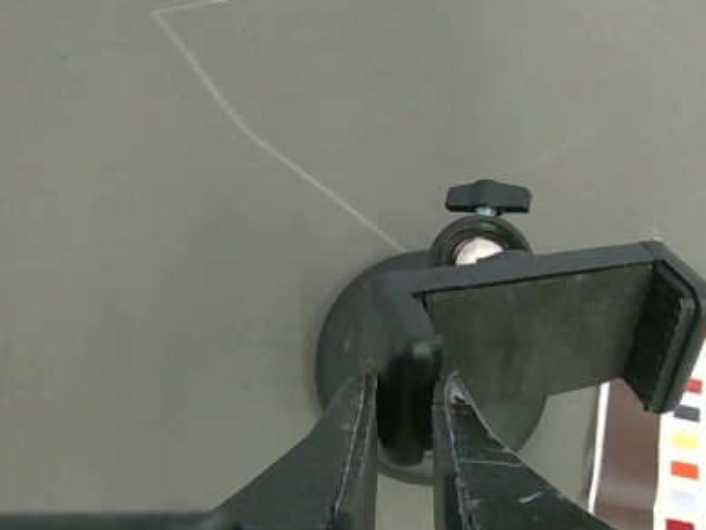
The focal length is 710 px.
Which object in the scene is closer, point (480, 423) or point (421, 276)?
point (480, 423)

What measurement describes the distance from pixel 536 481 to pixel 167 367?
0.922 ft

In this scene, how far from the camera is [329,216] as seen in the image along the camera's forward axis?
0.369m

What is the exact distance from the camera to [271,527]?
0.244ft

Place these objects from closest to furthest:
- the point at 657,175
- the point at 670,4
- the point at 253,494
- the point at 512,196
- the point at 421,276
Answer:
1. the point at 253,494
2. the point at 421,276
3. the point at 512,196
4. the point at 657,175
5. the point at 670,4

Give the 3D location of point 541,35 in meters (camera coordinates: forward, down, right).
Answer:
(0.404, -0.130, 0.108)

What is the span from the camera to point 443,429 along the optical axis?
11.1 cm

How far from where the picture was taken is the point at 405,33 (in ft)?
1.323

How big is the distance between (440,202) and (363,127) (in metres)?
0.058

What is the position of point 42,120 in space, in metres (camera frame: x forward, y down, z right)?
(0.385, -0.075, -0.162)

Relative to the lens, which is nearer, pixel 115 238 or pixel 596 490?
pixel 596 490

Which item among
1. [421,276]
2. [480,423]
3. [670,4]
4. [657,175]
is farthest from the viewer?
[670,4]

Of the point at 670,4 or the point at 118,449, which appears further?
the point at 670,4

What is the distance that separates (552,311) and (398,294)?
37 mm

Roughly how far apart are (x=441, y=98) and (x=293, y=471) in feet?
1.064

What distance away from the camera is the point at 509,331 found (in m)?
0.150

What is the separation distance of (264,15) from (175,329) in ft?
0.600

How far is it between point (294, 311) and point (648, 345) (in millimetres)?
217

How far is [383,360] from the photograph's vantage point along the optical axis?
13.4 centimetres

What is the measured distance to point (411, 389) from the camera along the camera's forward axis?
13.0 centimetres

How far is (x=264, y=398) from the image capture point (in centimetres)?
34.0

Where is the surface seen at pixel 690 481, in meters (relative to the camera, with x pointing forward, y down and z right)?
(0.324, 0.104, 0.162)

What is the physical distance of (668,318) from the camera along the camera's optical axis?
0.152m
